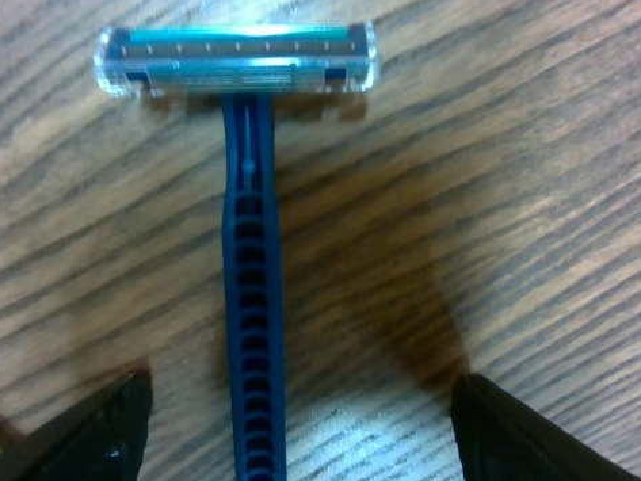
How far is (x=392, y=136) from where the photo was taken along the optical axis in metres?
0.09

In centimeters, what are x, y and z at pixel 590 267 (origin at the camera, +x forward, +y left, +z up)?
(9.5, -5.6, -0.6)

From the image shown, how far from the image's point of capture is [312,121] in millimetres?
86

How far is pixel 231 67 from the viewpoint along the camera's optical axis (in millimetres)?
67

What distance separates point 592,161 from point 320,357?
68mm

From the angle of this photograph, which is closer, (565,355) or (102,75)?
(102,75)

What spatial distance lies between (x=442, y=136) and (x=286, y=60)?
0.120 ft

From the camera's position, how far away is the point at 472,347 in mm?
97

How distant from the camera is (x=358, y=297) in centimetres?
9.4

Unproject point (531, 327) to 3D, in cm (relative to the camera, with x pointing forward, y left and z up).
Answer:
(9.7, -4.5, -1.9)

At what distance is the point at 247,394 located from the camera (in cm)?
8.8

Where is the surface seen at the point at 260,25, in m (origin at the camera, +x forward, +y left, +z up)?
(0.082, 0.011, 0.040)

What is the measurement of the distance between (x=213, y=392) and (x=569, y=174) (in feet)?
0.29

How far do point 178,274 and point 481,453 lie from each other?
0.224 feet

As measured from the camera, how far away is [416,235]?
92 mm

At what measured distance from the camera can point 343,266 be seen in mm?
92

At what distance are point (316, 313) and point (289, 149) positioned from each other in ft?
0.11

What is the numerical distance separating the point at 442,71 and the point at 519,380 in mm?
68

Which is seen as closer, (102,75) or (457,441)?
(102,75)

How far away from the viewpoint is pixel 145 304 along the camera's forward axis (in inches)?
3.60
